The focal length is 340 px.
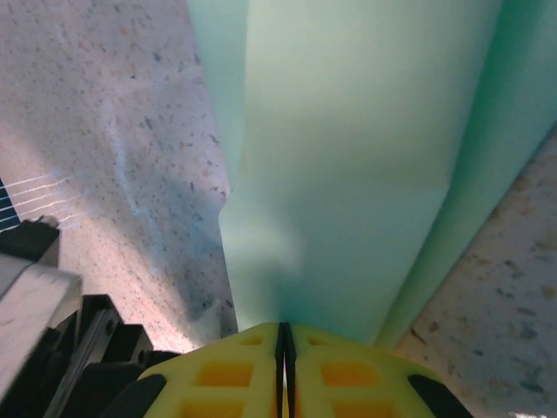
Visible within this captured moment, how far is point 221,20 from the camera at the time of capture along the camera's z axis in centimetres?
7.9

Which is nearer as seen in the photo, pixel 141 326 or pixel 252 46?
pixel 252 46

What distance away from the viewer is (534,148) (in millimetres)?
47

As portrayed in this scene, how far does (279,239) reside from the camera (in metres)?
0.088

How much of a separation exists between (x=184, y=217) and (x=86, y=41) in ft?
0.263

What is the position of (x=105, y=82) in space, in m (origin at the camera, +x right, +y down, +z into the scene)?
(-0.070, -0.052, 0.135)

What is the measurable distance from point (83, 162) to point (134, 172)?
68mm

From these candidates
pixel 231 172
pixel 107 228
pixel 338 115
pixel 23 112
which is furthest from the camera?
pixel 23 112

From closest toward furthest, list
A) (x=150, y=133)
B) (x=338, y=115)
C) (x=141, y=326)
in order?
(x=338, y=115) < (x=150, y=133) < (x=141, y=326)

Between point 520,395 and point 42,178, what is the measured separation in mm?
352

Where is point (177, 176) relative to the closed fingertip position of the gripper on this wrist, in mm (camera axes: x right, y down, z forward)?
(-39, -48, 31)

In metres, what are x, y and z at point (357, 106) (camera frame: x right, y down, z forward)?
(0.014, -0.019, 0.061)

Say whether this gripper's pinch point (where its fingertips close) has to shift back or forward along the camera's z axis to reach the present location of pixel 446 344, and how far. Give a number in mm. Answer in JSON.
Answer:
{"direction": "back", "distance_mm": 22}

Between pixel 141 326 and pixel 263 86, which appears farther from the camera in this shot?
pixel 141 326

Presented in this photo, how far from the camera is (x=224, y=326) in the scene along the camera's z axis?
146mm

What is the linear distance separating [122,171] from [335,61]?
12.9 cm

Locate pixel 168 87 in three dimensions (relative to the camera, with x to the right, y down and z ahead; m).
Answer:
(-0.035, -0.039, 0.105)

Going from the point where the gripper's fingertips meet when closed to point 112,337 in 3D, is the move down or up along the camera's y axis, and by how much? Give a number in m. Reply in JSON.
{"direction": "down", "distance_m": 0.019}

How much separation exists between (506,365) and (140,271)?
0.184 meters

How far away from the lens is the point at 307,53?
6.4 cm

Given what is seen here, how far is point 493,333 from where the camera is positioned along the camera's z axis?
62mm

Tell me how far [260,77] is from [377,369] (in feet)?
0.211

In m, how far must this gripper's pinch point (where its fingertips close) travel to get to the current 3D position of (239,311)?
0.030

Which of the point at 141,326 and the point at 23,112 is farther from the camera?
the point at 23,112

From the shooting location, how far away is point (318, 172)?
0.236ft

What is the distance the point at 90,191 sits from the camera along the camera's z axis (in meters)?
0.208

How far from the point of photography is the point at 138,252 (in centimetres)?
18.9
